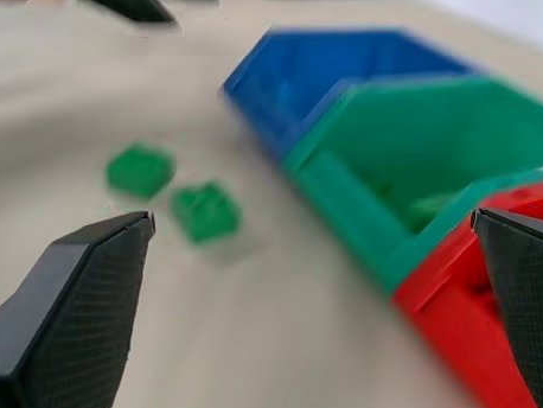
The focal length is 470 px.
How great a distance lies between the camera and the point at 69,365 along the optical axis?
0.214 feet

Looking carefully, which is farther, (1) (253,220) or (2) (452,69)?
(2) (452,69)

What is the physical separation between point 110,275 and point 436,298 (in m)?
0.165

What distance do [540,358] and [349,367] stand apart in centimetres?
14.7

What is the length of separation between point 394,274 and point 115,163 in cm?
18.6

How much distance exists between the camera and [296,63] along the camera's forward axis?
0.387 meters

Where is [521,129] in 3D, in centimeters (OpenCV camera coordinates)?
(17.4, -5.2, 31.6)

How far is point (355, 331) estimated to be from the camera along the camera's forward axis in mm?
231

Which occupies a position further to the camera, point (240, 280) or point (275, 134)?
point (275, 134)

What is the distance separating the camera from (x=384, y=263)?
228mm

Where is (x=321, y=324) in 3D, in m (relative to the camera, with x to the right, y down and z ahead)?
(0.025, 0.059, 0.234)

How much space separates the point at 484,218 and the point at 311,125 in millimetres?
205

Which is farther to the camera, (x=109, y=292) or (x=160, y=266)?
(x=160, y=266)

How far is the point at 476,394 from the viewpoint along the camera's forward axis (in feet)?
0.626

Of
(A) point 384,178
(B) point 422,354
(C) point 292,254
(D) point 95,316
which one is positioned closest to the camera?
(D) point 95,316

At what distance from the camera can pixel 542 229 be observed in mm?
79

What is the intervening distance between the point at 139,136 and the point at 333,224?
18.0 cm

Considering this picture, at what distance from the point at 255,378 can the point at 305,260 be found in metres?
0.080

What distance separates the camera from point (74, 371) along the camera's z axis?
0.219 ft

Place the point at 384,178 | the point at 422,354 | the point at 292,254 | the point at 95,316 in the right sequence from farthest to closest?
the point at 384,178 → the point at 292,254 → the point at 422,354 → the point at 95,316

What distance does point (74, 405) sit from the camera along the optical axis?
0.067 m

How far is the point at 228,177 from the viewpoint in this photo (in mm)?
329

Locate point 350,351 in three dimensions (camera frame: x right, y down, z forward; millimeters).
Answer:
(37, 69, 221)
